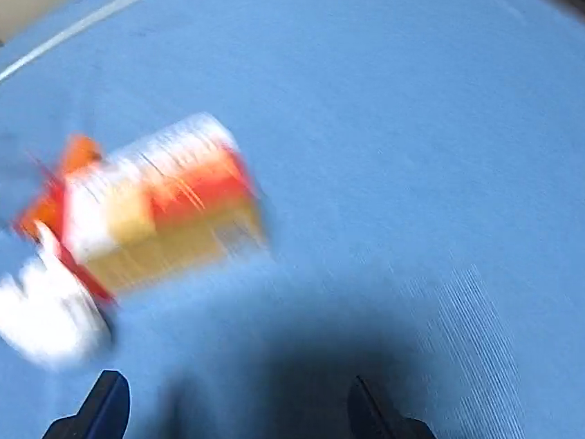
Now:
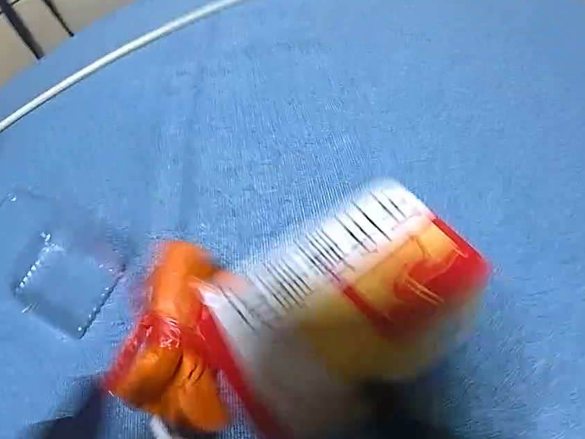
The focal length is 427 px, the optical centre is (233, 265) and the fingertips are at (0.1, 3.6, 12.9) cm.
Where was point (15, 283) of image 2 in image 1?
out of view
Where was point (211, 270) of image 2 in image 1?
[92, 156]
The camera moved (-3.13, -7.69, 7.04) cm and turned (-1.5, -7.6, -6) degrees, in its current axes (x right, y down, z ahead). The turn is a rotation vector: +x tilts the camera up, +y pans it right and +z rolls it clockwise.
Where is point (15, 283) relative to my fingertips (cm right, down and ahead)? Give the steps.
In image 1: out of view, so can't triangulate
Depth by eye ~ 23.8 cm
Right of the camera ~ -13.4 cm
Down from the camera ~ 1.1 cm
Offset = (right, down, depth) - fingertips = (-13.4, 1.1, 23.8) - (0.1, 3.6, 12.9) = (-13.5, -2.5, 10.9) cm
Is that point where the fingertips would close? no
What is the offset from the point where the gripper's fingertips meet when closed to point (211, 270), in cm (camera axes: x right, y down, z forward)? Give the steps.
In image 1: (92, 156)
Lens distortion: small
Without the rotation = (92, 156) rotated by (1.5, 7.6, 6) degrees = (164, 137)
Shift in y = 137 - 270 = -133 px
Pixels from centre = 137 - 265 = -128 px
Depth = (focal length * move down - pixels from centre * move ahead) / shift = (427 * (-7.69) - (-128) * 7.04) / (-133) = (-3283.63 - (-901.12)) / (-133) = -2382.51 / (-133) = 17.9 cm
Right of the camera = (x - centre x) * depth / focal length = (211 - 233) * 17.9 / 427 = -0.9 cm
Down from the camera = (y - centre y) * depth / focal length = (270 - 265) * 17.9 / 427 = 0.2 cm
Offset = (right, down, depth) - fingertips = (-0.9, 0.2, 17.9) - (0.1, 3.6, 12.9) = (-1.0, -3.4, 5.0) cm
Is that point where the fingertips would close? no
